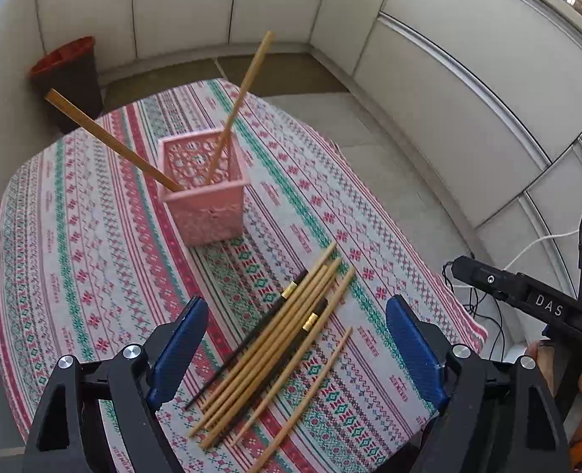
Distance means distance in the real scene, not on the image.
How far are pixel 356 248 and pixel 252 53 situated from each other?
114.4 centimetres

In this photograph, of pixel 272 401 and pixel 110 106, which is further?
pixel 110 106

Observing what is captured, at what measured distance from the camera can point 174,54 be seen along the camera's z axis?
32.58 inches

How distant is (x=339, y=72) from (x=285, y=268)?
104.1cm

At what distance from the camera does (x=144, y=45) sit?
0.71 meters

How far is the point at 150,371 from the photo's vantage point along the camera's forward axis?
0.07 meters

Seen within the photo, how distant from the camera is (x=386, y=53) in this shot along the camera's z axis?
26.99 inches

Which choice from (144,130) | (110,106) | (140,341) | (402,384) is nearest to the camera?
(140,341)

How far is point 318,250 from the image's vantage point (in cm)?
30.7

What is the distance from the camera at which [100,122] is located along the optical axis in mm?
325

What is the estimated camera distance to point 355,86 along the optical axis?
0.92 meters

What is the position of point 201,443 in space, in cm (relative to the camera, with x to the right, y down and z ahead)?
(-8.9, 20.2, 18.1)

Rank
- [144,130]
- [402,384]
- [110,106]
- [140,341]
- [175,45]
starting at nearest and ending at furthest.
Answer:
[140,341] → [402,384] → [144,130] → [110,106] → [175,45]

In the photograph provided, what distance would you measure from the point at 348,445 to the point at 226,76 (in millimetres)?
1154

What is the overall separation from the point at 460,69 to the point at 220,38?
943 mm

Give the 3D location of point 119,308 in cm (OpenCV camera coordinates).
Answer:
(-18.6, 7.8, 22.9)

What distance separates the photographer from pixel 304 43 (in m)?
1.03

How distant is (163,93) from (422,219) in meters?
0.75

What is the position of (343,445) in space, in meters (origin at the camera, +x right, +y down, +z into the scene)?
(0.053, 0.221, 0.204)

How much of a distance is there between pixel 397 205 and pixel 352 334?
0.56 meters

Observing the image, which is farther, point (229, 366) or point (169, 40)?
point (169, 40)

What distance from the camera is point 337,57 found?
0.91 m

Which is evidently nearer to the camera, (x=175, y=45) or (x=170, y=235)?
(x=170, y=235)
